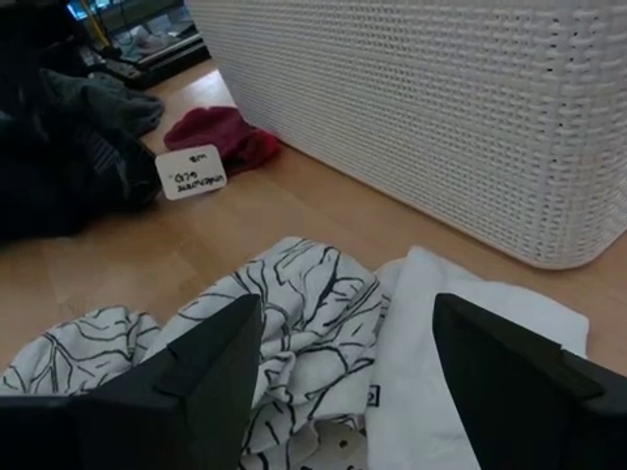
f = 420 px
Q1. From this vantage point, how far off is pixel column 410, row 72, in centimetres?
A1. 19.3 centimetres

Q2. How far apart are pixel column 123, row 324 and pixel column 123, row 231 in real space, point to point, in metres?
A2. 0.136 metres

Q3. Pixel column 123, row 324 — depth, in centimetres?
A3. 22.1 centimetres

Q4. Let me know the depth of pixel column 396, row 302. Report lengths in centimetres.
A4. 19.2 centimetres

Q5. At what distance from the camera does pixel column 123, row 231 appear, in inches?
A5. 13.3 inches

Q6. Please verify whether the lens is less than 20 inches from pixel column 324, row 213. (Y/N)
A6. Y

